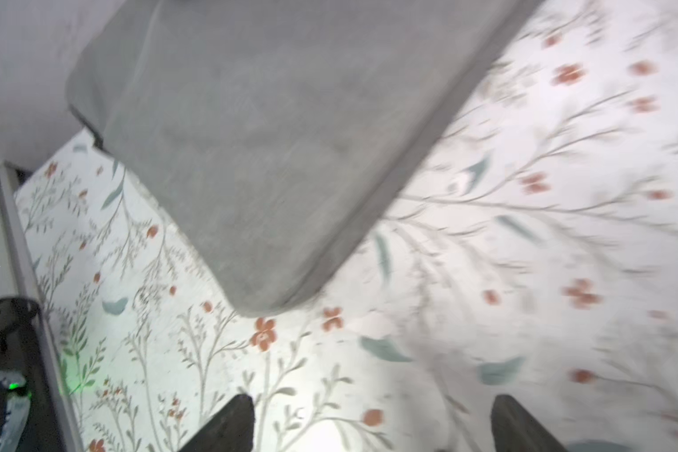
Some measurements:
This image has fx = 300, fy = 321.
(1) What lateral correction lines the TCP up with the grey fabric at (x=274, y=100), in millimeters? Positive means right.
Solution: -67
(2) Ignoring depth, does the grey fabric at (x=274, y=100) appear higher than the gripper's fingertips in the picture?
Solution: yes
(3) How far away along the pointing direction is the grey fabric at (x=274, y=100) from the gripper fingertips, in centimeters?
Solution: 15.5
